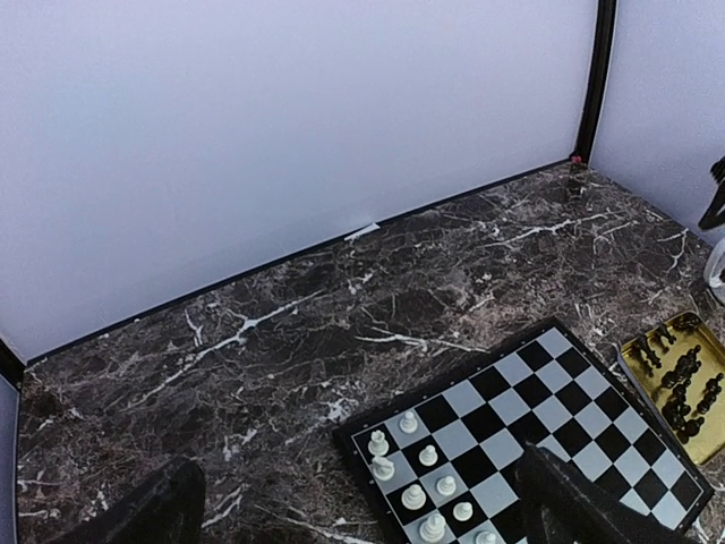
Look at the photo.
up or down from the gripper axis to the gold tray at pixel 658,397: Down.
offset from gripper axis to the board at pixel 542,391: 7.2 in right, 6.2 in down.
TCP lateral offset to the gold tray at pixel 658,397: 13.3 in right.
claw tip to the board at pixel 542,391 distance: 12.5 in.
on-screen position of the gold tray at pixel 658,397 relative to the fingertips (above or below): Above.
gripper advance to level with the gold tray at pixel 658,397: 7.1 in.
